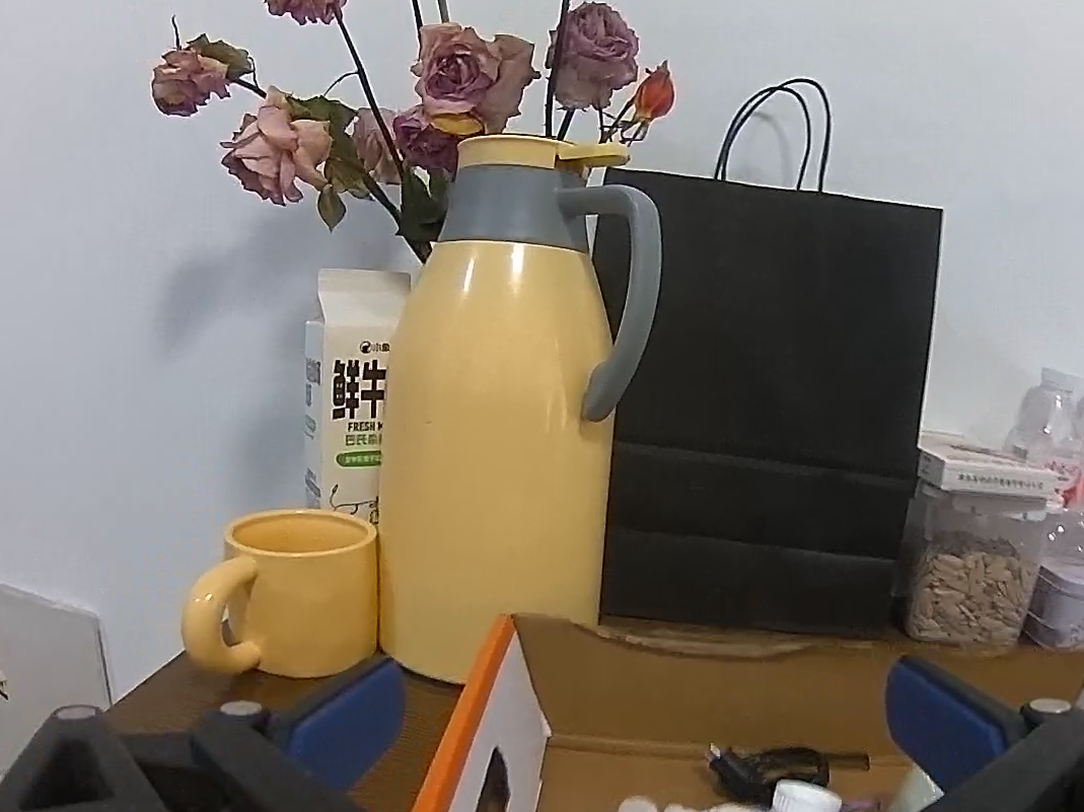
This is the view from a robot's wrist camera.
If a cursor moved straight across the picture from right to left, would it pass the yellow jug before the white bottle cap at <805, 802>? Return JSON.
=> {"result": "no"}
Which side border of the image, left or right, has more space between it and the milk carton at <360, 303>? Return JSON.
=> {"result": "right"}
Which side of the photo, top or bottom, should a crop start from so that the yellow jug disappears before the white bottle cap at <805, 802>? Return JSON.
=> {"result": "top"}
